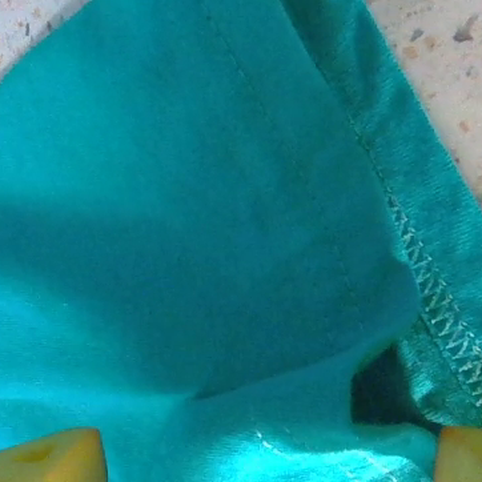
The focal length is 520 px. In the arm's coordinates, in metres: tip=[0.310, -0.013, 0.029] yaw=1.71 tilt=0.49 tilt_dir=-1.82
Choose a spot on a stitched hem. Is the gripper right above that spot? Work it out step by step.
Stitched hem: pixel (433, 296)
Spot straight below the gripper: (282, 437)
Error right in the image ~ 0.023 m
Error up in the image ~ 0.028 m
Image right, in the arm's axes = (cos(yaw), sin(yaw)) = (cos(1.71), sin(1.71)) = (-0.139, 0.990)
Image up, in the arm's axes = (-sin(yaw), cos(yaw)) = (-0.990, -0.139)
Move = error right * image right + error up * image up = 0.023 * (-0.139, 0.990) + 0.028 * (-0.990, -0.139) = (-0.031, 0.019) m
Target = tip + move = (0.310, -0.013) + (-0.031, 0.019) = (0.279, 0.006) m
Length of the move = sqrt((-0.031)**2 + 0.019**2) = 0.036 m
Lined up (within 0.02 m)? 0.036 >= 0.02, so no
